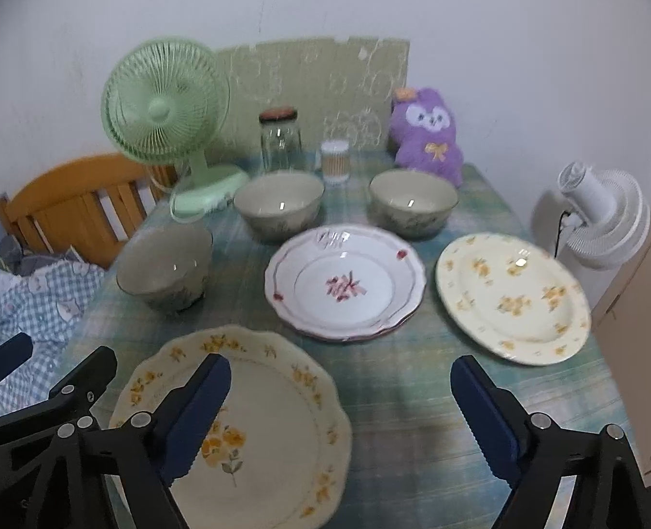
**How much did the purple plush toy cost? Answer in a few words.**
Can't tell from the photo.

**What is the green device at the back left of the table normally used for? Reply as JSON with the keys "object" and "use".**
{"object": "fan", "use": "moving air to cool people or a room"}

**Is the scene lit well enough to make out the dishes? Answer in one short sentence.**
Yes, the soft light is enough to see the dishes clearly.

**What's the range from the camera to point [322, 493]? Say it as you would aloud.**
one hundred sixty-three millimetres

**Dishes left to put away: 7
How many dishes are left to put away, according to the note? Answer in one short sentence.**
There are 7 dishes left to put away.

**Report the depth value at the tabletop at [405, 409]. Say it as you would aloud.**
two hundred thirty-three millimetres

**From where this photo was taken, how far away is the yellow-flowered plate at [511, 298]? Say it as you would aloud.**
three hundred ten millimetres

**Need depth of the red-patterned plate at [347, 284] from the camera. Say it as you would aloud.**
three hundred forty-five millimetres

